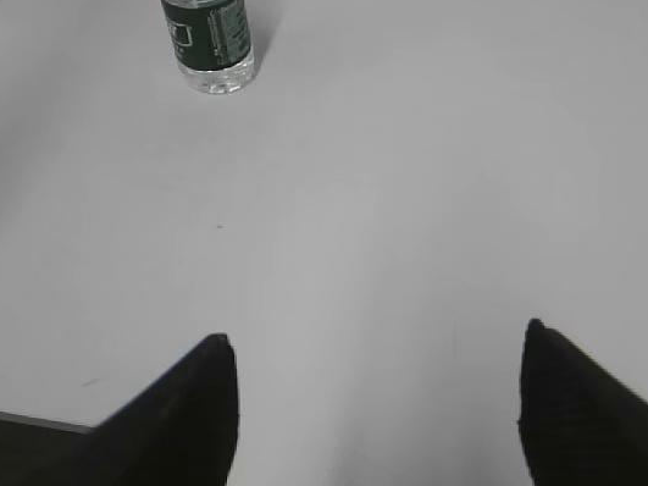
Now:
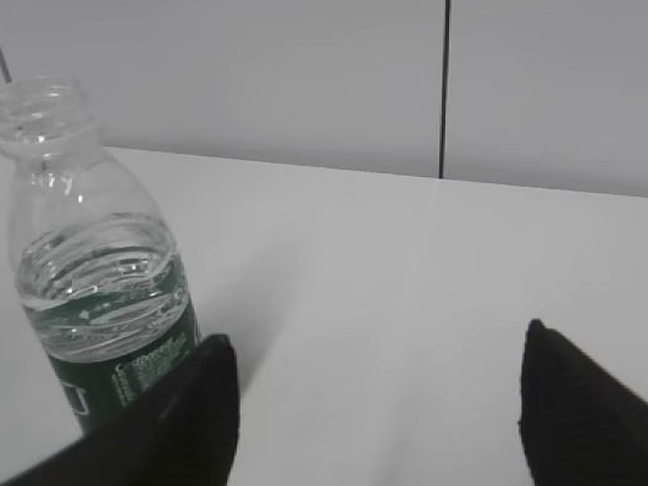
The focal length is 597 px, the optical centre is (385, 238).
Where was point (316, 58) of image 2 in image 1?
out of view
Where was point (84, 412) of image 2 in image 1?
[188, 44]
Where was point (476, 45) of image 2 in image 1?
out of view
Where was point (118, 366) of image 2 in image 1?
[211, 12]
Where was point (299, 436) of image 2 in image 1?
[300, 79]
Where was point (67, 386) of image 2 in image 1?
[178, 25]
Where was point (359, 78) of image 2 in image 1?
out of view
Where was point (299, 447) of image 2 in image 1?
[301, 84]
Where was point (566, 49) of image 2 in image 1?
out of view
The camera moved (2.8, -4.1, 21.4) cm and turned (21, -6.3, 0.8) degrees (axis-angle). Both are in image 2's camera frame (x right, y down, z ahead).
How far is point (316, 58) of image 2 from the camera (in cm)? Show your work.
In image 1: out of view, so can't triangulate
Depth by eye ~ 49.6 cm
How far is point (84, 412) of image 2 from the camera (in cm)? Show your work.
In image 1: (188, 44)
Lens distortion: small
With the camera's turn undone = (188, 44) rotated by (-21, 6.3, -0.8) degrees = (265, 274)
Disparity in x = 265 - 84 = 181 px
Pixels from centre = 265 - 385 = -120 px
Depth = (focal length * move right - pixels from centre * move ahead) / disparity = (597 * 2.8 - (-120) * 21.4) / 181 = (1671.6 - (-2568)) / 181 = 4239.6 / 181 = 23.4 cm
